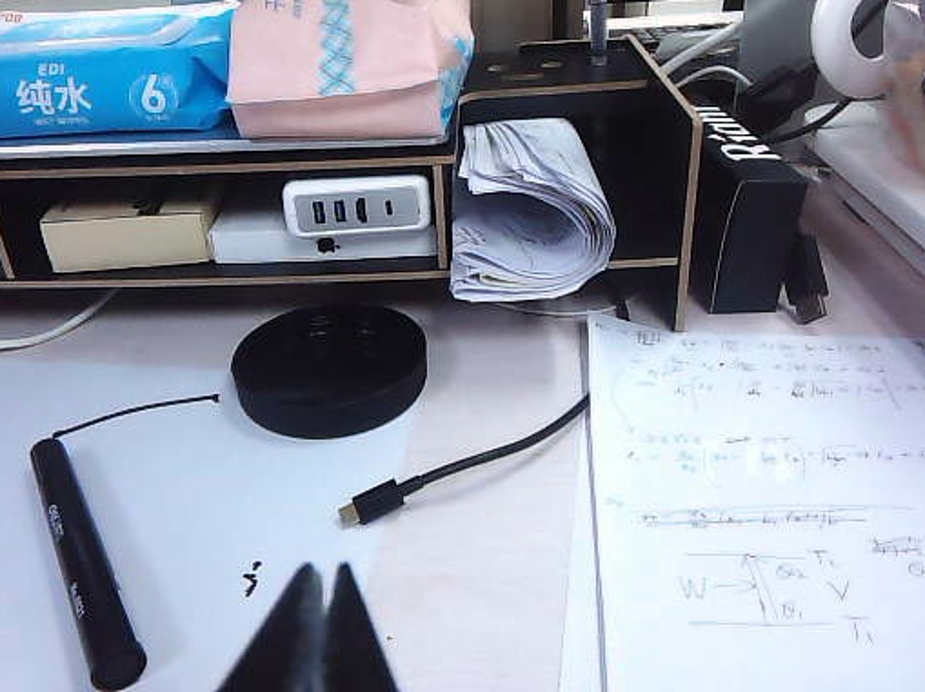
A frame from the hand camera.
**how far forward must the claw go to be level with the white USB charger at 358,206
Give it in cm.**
31.8 cm.

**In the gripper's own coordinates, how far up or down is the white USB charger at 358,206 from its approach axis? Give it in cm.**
12.3 cm down.

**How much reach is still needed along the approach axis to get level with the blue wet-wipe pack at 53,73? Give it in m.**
0.342 m.

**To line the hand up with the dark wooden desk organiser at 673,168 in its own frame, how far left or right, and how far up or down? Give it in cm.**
14.3 cm to the right and 11.1 cm down.

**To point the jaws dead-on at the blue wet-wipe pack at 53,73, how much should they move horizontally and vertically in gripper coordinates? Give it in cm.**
17.9 cm to the left and 6.1 cm down.

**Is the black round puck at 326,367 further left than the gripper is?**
Yes.

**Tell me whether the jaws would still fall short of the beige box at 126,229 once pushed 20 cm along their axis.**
Yes.

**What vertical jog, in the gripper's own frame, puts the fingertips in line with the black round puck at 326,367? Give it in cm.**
18.8 cm down.

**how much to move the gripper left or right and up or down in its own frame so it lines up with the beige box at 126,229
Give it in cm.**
15.3 cm to the left and 14.4 cm down.

